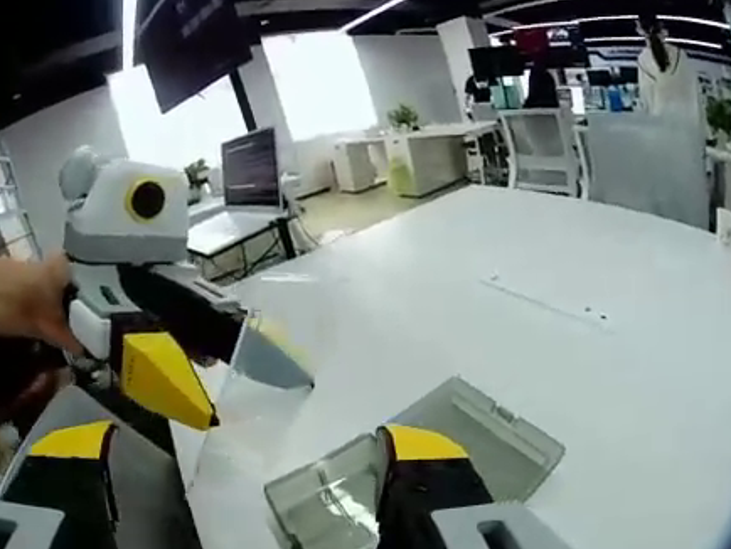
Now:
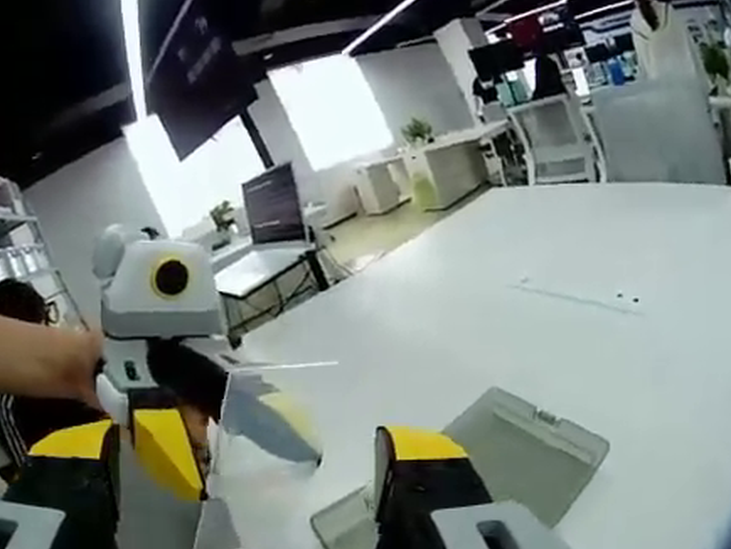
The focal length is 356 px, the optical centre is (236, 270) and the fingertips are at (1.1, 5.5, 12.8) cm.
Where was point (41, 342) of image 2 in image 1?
[1, 275]
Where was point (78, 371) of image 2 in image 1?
[37, 303]
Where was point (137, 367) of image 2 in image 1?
[114, 292]
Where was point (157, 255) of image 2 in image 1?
[134, 176]
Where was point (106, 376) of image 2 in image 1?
[82, 301]
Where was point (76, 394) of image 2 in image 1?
[33, 330]
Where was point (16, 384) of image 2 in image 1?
out of view
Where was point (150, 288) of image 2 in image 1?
[124, 210]
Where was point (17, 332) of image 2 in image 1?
out of view
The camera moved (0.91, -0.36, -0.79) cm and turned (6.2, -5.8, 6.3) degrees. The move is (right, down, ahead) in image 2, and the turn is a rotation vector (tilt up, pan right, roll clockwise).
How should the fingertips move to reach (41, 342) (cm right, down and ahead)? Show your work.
Match in image 1: (1, 275)
Lens distortion: too large to triangulate
Estimated depth ≈ 27.9 cm
Right of the camera ≈ -17.5 cm
Down from the camera ≈ 6.4 cm
From the fingertips = (right, down, depth) − fingertips = (-17.5, 6.4, 27.9) − (1.1, 5.5, 12.8) = (-18.6, 0.9, 15.1) cm
Between the fingers? no
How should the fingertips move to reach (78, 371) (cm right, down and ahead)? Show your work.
Match in image 1: (37, 303)
Lens distortion: too large to triangulate
Estimated depth ≈ 26.2 cm
Right of the camera ≈ -12.9 cm
Down from the camera ≈ 8.2 cm
From the fingertips = (right, down, depth) − fingertips = (-12.9, 8.2, 26.2) − (1.1, 5.5, 12.8) = (-14.0, 2.7, 13.4) cm
Between the fingers? no
